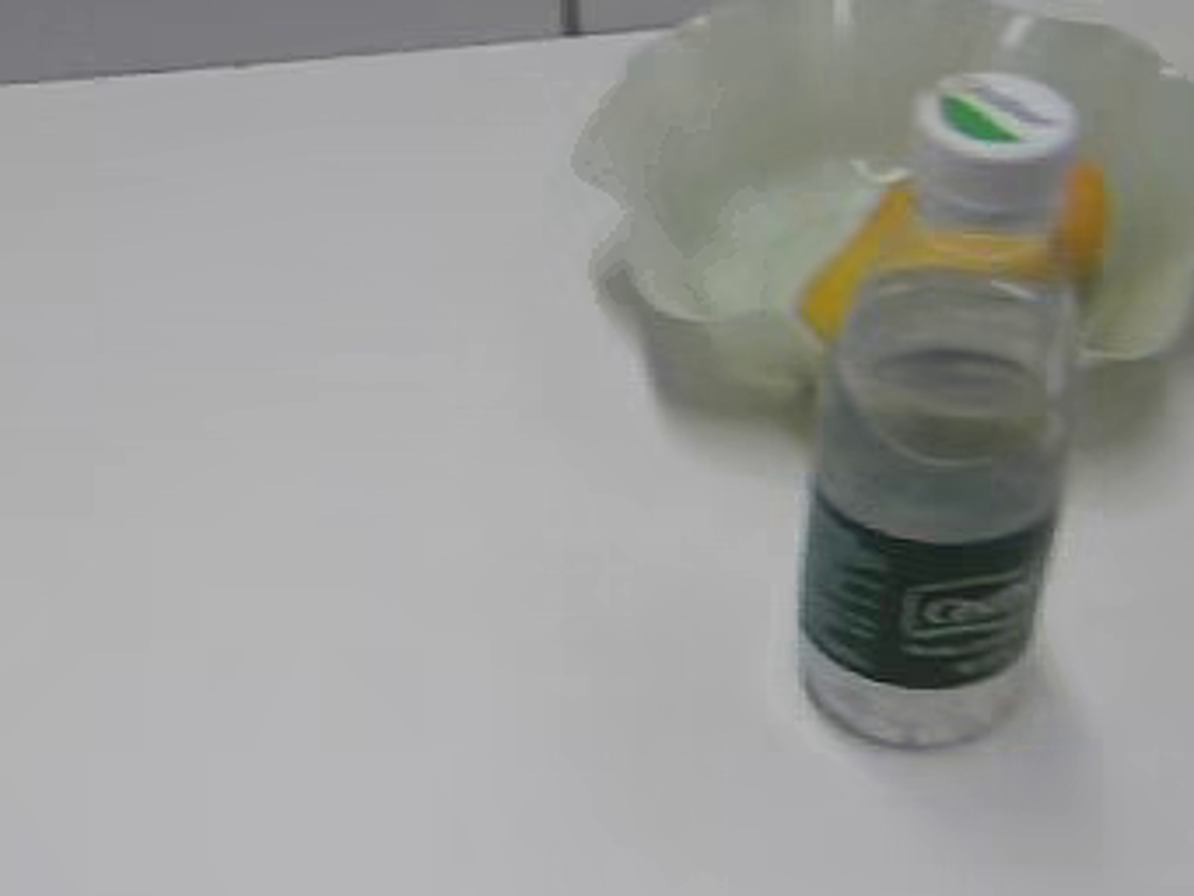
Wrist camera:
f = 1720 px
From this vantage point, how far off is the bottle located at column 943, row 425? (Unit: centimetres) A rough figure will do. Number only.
38
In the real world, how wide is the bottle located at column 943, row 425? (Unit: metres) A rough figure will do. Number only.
0.05
